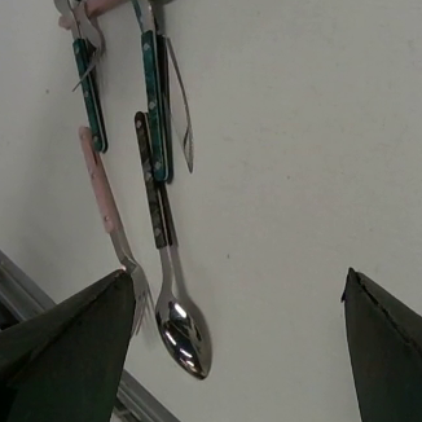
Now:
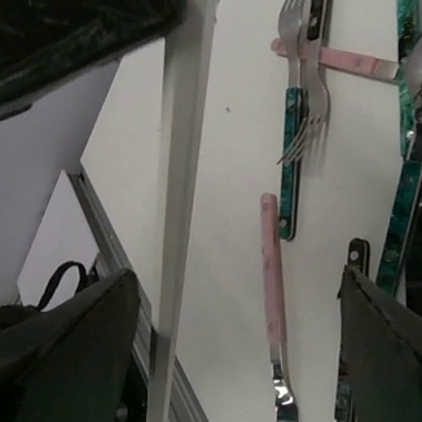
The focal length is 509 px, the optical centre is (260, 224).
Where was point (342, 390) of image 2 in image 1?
[155, 223]
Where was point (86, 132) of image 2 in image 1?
out of view
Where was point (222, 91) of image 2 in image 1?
[41, 81]
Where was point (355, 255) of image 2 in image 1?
[139, 124]
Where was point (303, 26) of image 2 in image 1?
out of view
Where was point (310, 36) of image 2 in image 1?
out of view
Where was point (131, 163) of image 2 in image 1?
out of view
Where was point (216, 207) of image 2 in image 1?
[58, 168]
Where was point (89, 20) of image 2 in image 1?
moved
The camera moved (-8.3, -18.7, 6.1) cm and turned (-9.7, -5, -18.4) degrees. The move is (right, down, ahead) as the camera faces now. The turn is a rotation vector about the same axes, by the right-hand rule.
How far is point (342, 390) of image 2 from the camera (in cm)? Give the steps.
In image 1: (155, 223)
Lens distortion: small
With the camera's turn undone = (155, 223) rotated by (9.7, 5, 18.4) degrees = (218, 112)
Parallax in y = 112 - 390 = -278 px
Pixels from centre = 112 - 224 = -112 px
Depth = (focal length * move down - pixels from centre * move ahead) / parallax = (509 * (-18.7) - (-112) * 6.1) / (-278) = (-9518.3 - (-683.2)) / (-278) = -8835.1 / (-278) = 31.8 cm
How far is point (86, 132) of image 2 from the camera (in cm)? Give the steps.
In image 1: out of view, so can't triangulate
Estimated depth ~ 72.2 cm
